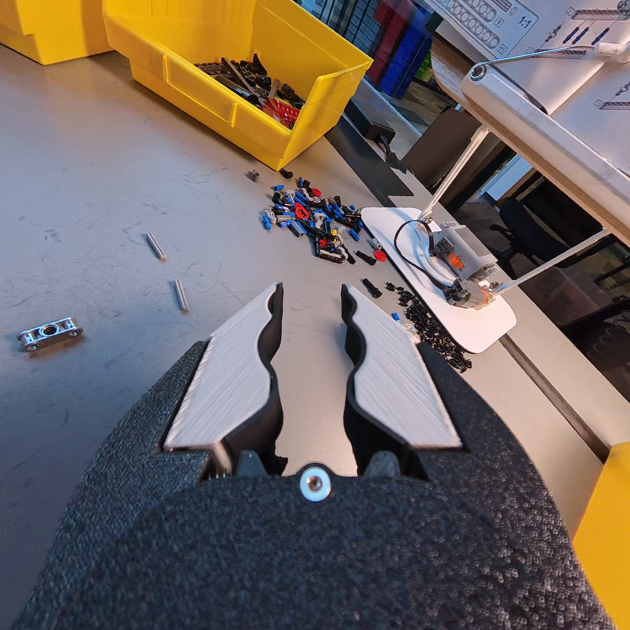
lens-to-surface at (299, 381) distance: 7 in
camera proximity the surface at (244, 321) vs the surface at (603, 590): The surface at (244, 321)
the surface at (389, 100) distance from viewpoint: 158 in
nearer the camera, the surface at (506, 17) or the surface at (16, 472): The surface at (16, 472)
the surface at (49, 414) depth value: 5 in
the surface at (49, 414) to the surface at (244, 321) dist: 4 in
